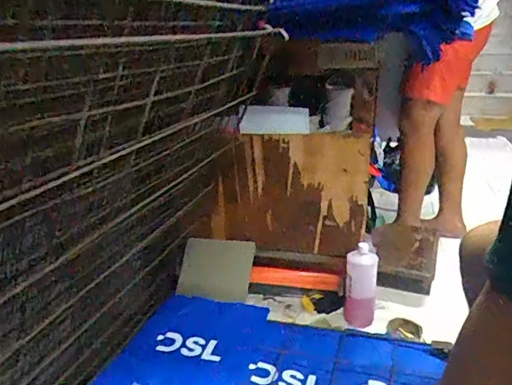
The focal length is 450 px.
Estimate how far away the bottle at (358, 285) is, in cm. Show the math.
Edges: (363, 241), (359, 329)
Real size ≈ 25.2 cm
Size in the image = sqrt((363 - 359)^2 + (329 - 241)^2) = 88 px
Distance = focal length * real size / size in the image = 450 * 25.2 / 88 = 128.9 cm
